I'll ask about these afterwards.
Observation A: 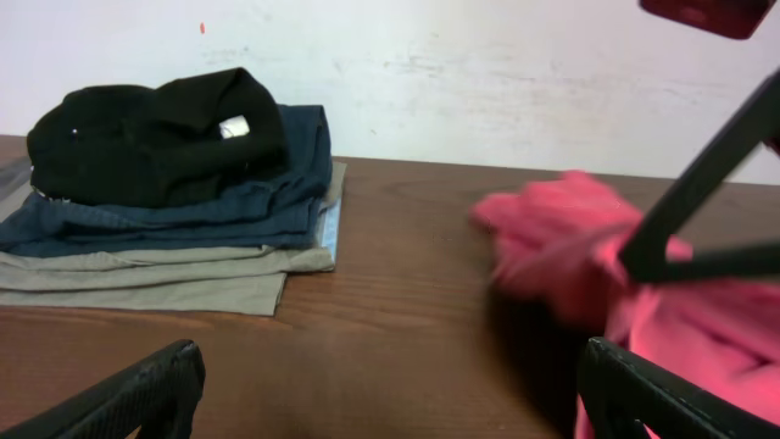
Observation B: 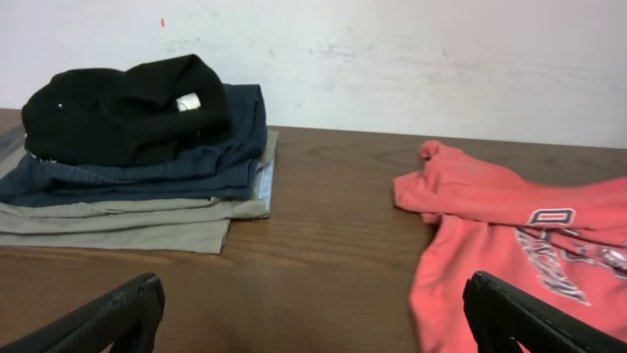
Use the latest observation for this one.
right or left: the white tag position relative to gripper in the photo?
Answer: left
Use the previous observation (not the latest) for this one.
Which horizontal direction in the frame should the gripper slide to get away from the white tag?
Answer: right
